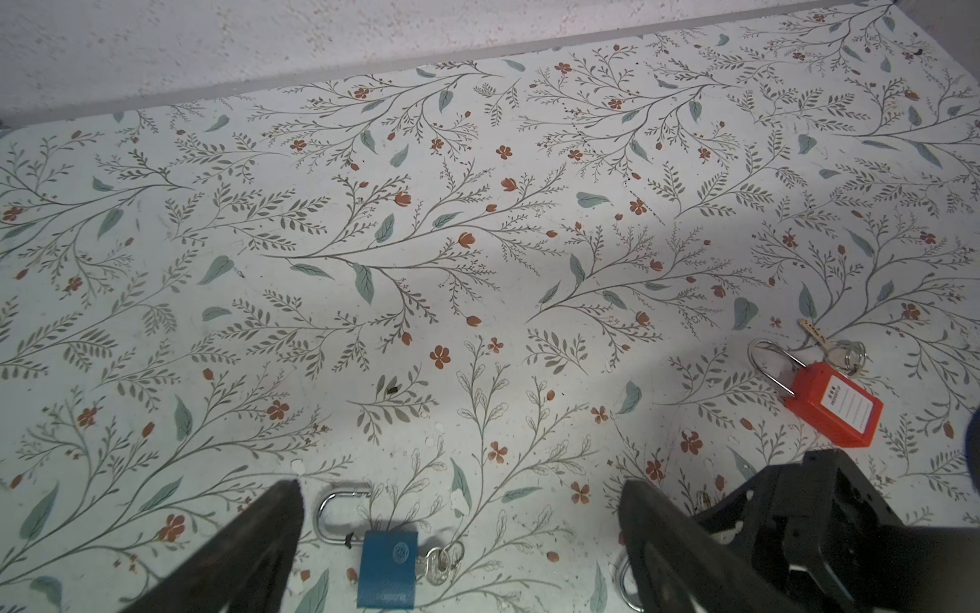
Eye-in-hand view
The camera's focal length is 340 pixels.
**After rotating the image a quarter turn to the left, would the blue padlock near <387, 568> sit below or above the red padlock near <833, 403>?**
below

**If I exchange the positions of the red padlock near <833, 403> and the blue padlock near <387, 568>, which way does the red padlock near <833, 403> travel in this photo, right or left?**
left

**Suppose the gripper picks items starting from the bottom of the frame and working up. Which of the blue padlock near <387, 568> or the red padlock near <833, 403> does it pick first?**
the blue padlock

